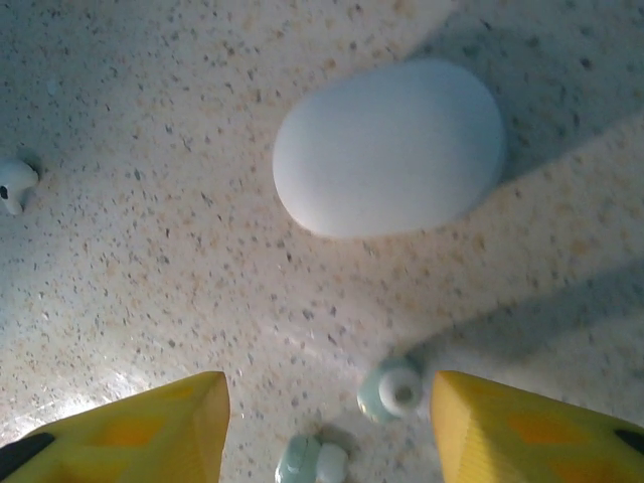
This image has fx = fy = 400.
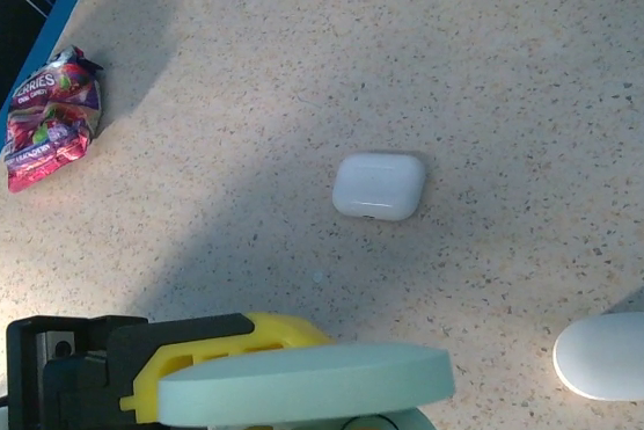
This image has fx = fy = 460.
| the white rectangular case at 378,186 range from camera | 29.4 cm |
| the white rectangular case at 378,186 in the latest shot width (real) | 5.9 cm |
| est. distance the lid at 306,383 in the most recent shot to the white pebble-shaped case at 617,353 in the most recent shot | 19.9 cm |
